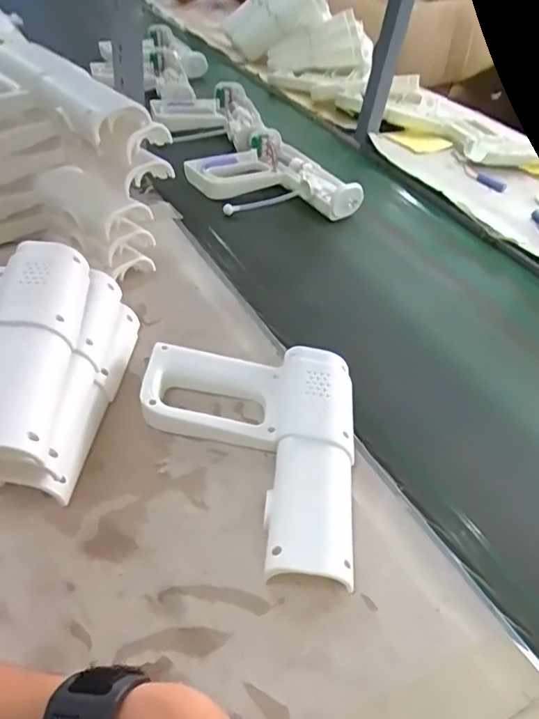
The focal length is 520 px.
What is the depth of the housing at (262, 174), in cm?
75.8
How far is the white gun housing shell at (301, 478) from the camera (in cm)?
41.6
